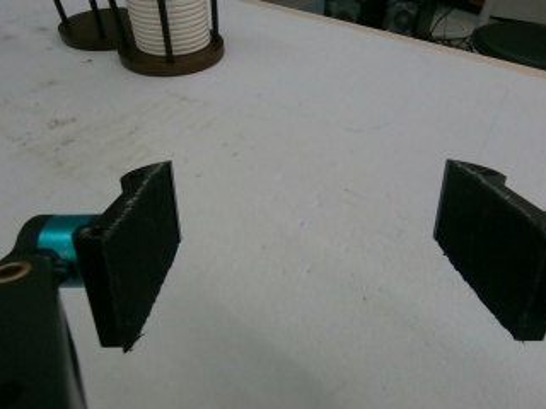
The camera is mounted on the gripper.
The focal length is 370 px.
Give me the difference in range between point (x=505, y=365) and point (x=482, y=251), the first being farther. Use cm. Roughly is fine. 7
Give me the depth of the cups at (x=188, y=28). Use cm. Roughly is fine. 35
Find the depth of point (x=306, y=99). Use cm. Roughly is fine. 32
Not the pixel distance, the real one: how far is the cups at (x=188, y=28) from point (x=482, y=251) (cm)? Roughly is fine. 34
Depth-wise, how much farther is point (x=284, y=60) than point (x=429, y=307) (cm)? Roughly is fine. 20
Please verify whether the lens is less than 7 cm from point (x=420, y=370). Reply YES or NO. NO
